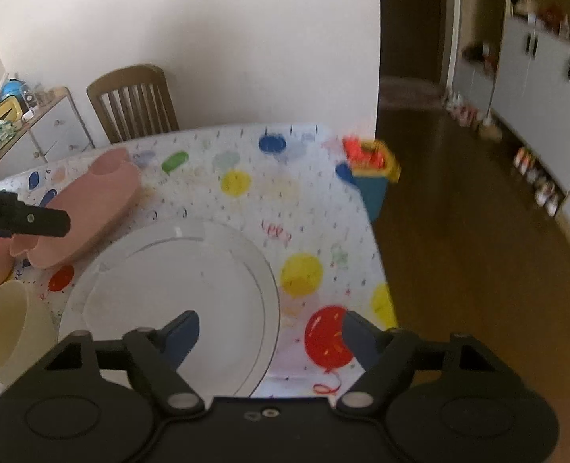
Point <496, 93> — depth (centimetres)? 161.3
How far off is point <496, 93> from point <227, 256> (centimetres)? 237.9
Note to self: check how much farther point <466, 58> is from the camera than point <270, 184>. In centimetres, please. 151.8
Please tell me the depth of point <370, 280> as seen from the camera. In centimetres, please. 25.3
Given point <412, 76> and point <227, 256>, return the one closer to the camera. point <227, 256>
the depth at point <298, 8> (centimetres)? 80.3
What's the 3D distance point <466, 58> to point <298, 8> (centimetres)? 200.4
